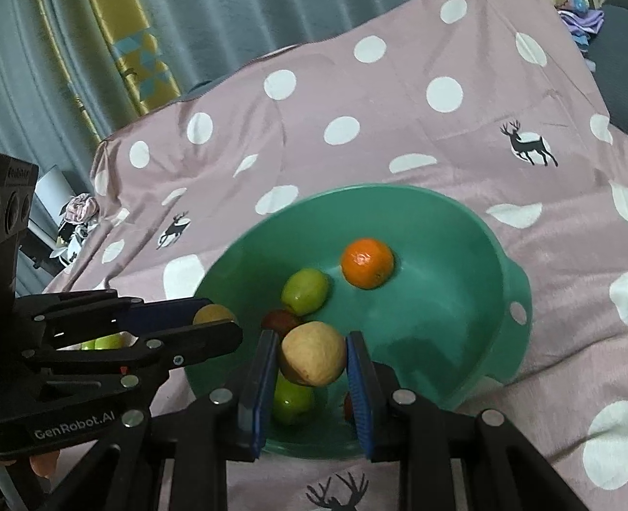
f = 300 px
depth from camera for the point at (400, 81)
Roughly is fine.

18 in.

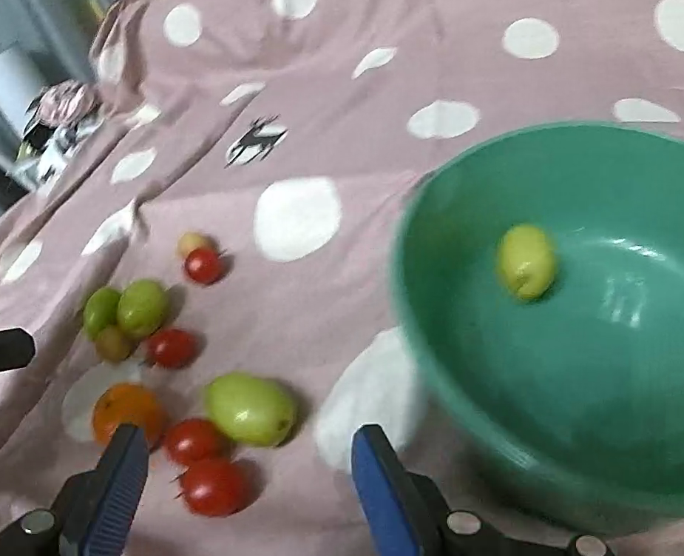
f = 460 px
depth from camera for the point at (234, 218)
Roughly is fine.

14 in.

